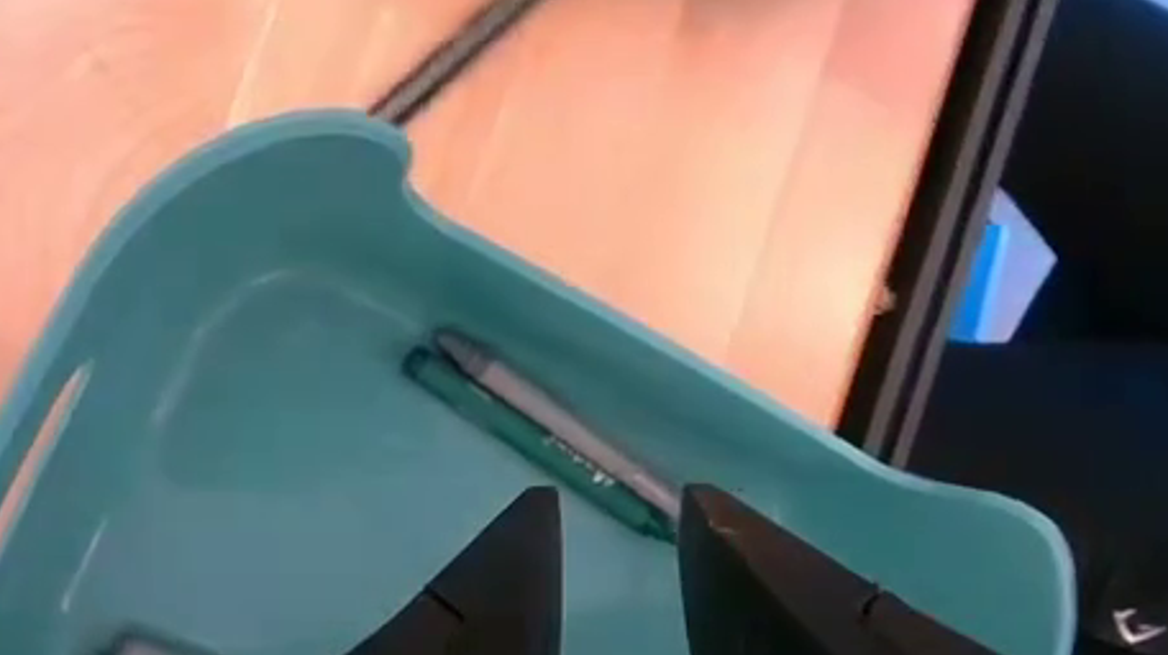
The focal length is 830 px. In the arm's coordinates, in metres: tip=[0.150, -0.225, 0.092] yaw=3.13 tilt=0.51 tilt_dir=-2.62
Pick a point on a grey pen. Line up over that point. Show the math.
Grey pen: pixel (470, 354)
Where the gripper would land: (397, 430)
Error right in the image ≈ 0.018 m
Error up in the image ≈ 0.018 m
Image right, in the arm's axes = (cos(yaw), sin(yaw)) = (cos(3.13), sin(3.13)) = (-1.000, 0.012)
Image up, in the arm's axes = (-sin(yaw), cos(yaw)) = (-0.012, -1.000)
Move = error right × image right + error up × image up = 0.018 × (-1.000, 0.012) + 0.018 × (-0.012, -1.000) = (-0.018, -0.018) m
New position = tip + move = (0.150, -0.225) + (-0.018, -0.018) = (0.132, -0.243) m
Length of the move = √((-0.018)² + (-0.018)²) = 0.025 m
Already lined up (within 0.02 m)? 0.025 ≥ 0.02, so no
